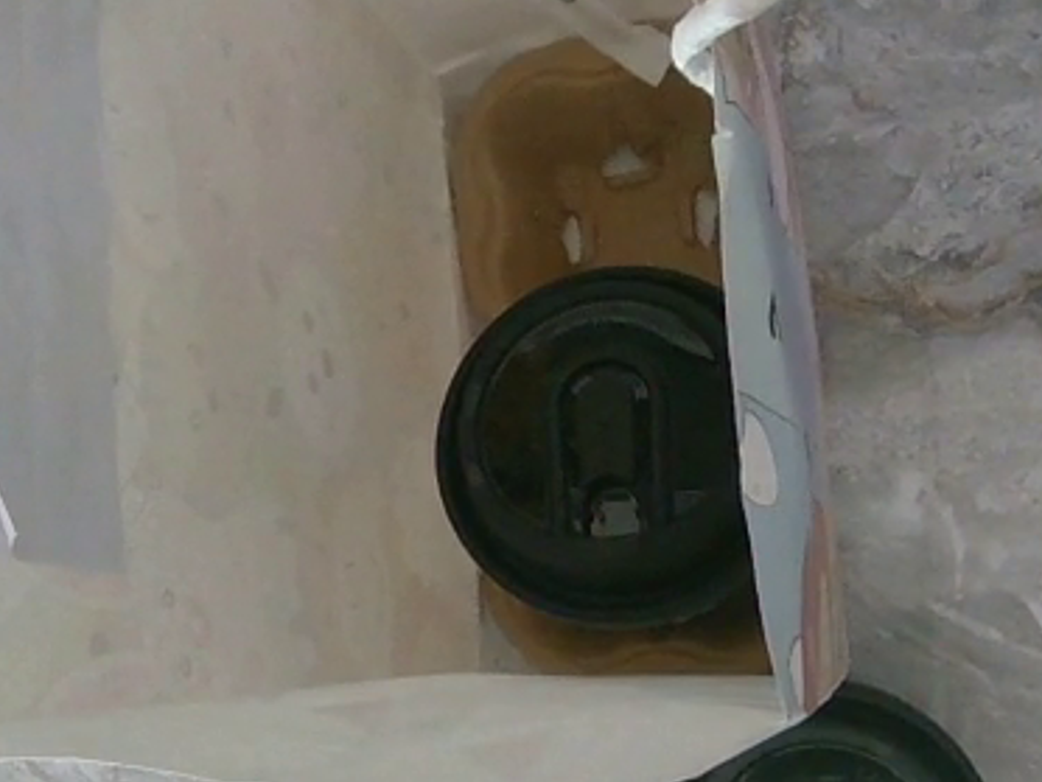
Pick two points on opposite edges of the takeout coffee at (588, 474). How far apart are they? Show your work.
Physical size ≈ 8.4 cm
Edge pixels: (567, 278), (606, 629)
Size in the image = √((606 - 567)² + (629 - 278)²) = 353 px
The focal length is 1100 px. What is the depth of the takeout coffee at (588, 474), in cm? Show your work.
Distance from the camera = focal length · physical size / size in the image = 1100 · 8.4 / 353 = 26.2 cm
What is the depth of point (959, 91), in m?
0.367
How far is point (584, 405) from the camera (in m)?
0.253
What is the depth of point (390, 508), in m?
0.292
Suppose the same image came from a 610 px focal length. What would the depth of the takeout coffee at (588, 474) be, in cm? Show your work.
Distance from the camera = focal length · physical size / size in the image = 610 · 8.4 / 353 = 14.5 cm
